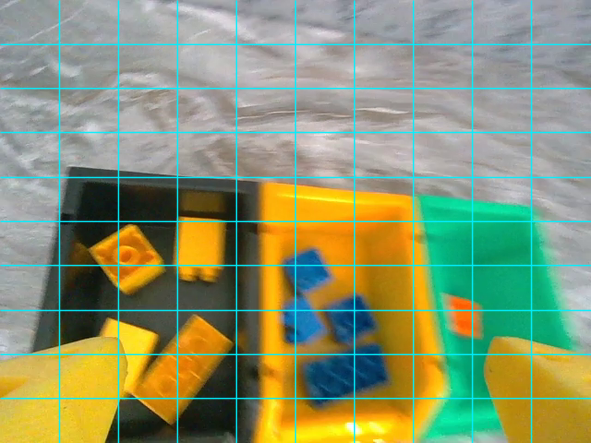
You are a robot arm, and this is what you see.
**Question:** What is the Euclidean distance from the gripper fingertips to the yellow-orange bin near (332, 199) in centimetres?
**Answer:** Estimated at 17.9 cm.

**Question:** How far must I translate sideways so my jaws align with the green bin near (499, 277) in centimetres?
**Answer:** I'd say 18.2 cm right.

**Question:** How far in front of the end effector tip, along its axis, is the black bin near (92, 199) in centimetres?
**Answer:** 14.9 cm in the pointing direction.

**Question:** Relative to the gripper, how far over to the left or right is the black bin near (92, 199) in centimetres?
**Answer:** From here, 13.9 cm left.

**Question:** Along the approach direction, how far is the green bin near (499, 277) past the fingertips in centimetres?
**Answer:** Close to 21.4 cm.

